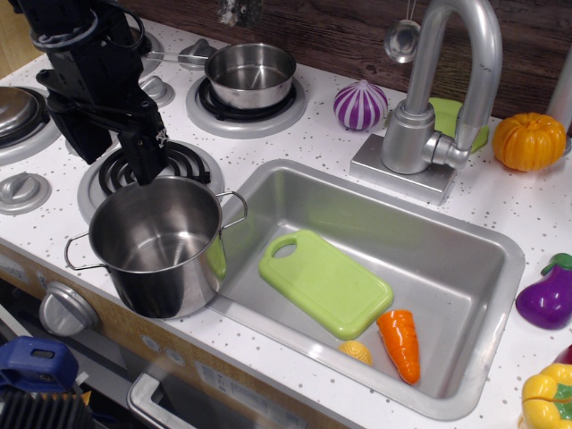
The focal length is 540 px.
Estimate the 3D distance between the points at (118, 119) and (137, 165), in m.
0.03
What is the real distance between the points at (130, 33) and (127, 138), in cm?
6.6
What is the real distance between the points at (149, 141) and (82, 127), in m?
0.07
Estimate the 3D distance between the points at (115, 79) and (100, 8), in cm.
4.2
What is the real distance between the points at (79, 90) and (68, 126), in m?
0.05
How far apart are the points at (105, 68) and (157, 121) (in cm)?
4.5
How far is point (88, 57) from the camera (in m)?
0.32
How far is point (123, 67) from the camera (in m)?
0.35
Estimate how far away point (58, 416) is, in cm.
25.3
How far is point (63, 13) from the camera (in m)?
0.30
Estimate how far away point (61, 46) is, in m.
0.30
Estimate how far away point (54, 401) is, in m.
0.26
